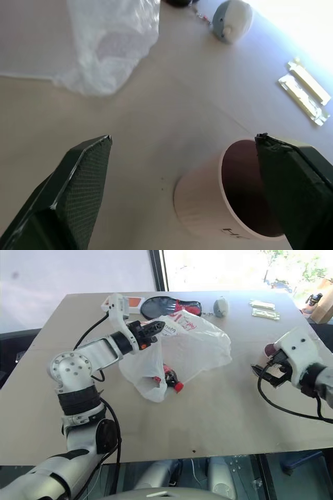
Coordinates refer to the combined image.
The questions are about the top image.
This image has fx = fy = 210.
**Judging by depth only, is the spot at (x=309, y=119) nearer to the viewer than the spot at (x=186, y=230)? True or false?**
false

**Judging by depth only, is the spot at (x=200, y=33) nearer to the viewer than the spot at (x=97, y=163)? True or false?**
false

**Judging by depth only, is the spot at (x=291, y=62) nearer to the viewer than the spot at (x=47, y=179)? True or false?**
false

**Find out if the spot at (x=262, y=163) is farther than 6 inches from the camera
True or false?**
false

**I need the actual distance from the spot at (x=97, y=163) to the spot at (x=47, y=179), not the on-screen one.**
0.9 inches

